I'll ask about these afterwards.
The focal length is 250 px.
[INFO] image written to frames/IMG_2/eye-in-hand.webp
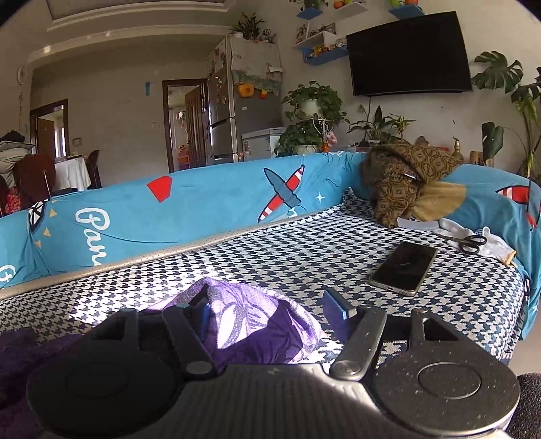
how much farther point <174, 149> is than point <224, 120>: 1.83 m
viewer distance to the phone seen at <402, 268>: 0.36 m
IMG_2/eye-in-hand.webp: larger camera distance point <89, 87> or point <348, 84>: point <89, 87>
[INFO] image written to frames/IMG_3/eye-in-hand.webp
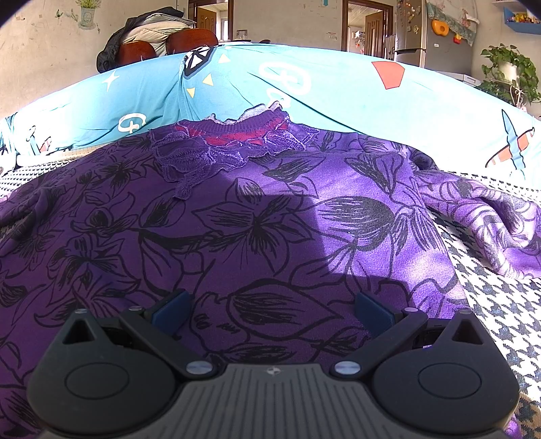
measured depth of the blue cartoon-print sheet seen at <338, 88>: 0.34 m
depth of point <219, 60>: 0.35 m
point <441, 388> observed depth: 0.04 m
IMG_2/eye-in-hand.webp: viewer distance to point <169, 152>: 3.90 m
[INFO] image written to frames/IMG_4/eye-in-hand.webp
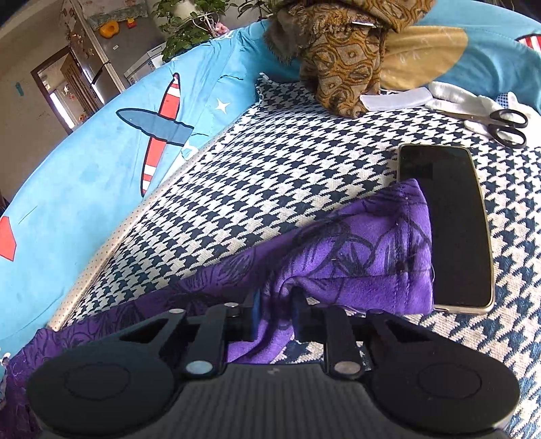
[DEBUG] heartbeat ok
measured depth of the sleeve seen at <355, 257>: 0.14 m
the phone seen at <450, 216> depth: 0.15 m
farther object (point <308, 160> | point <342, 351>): point <308, 160>
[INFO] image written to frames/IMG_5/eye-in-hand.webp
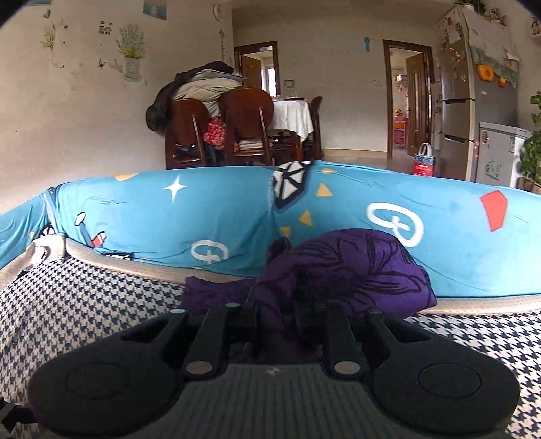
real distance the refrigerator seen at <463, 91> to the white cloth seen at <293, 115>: 1.51 m
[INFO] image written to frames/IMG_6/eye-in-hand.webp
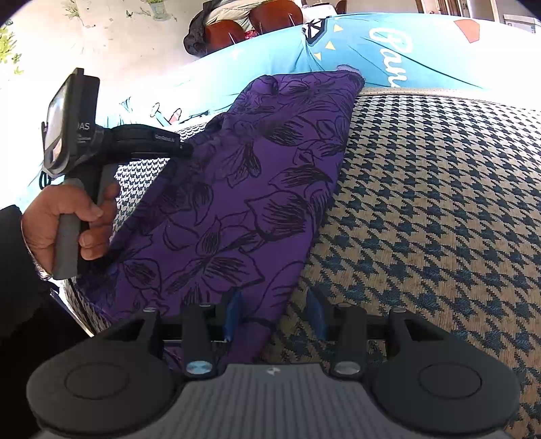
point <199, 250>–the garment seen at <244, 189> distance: 0.08 m
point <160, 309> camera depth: 0.19 m
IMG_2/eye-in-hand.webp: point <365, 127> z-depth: 1.62 m
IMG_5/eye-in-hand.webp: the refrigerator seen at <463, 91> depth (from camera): 1.38 m
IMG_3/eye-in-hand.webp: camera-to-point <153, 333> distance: 0.07 m
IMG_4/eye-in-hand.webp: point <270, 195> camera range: 0.25 m
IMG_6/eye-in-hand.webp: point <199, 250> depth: 0.23 m
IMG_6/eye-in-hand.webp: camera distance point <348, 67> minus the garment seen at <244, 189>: 0.13 m
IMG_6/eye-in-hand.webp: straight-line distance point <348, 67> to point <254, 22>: 1.44 m
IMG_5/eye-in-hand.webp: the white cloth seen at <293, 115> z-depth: 1.66 m
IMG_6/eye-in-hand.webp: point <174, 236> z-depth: 0.26 m
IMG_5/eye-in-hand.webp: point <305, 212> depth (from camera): 0.35 m
